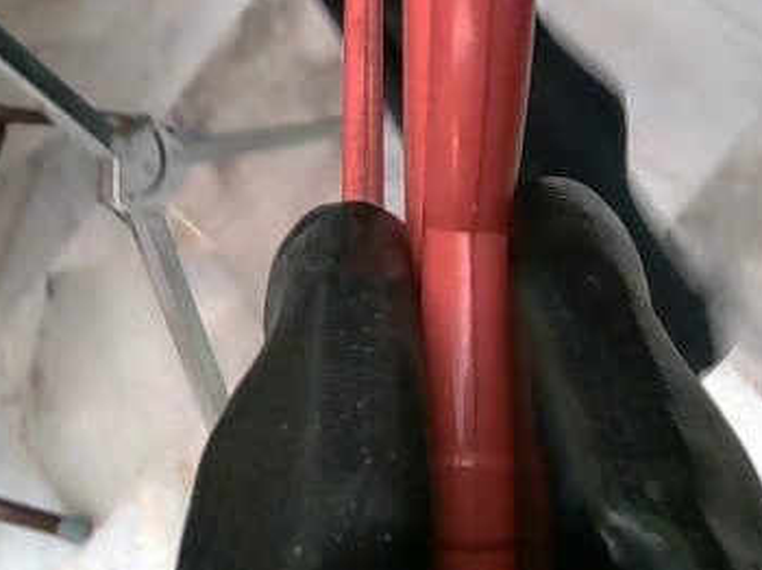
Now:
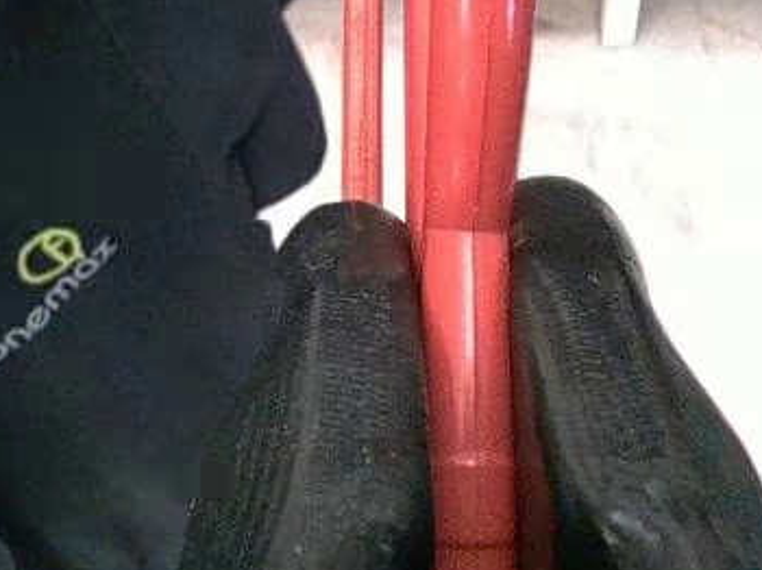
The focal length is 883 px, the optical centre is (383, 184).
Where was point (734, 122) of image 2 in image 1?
out of view
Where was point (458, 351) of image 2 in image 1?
moved
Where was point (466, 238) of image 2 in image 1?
moved
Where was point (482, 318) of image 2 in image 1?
moved
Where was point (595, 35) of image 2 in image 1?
out of view
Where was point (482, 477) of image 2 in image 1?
moved
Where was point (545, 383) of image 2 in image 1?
on the gripper
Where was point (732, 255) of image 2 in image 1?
out of view
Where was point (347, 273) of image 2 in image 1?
on the gripper
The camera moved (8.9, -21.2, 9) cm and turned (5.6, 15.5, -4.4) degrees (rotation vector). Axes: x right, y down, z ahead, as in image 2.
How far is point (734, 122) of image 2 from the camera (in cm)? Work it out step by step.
Match in image 1: out of view, so can't triangulate
Depth by eye ≈ 99.7 cm
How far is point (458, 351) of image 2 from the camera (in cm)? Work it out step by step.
Match in image 1: it moved, so can't triangulate
Depth by eye ≈ 7.3 cm
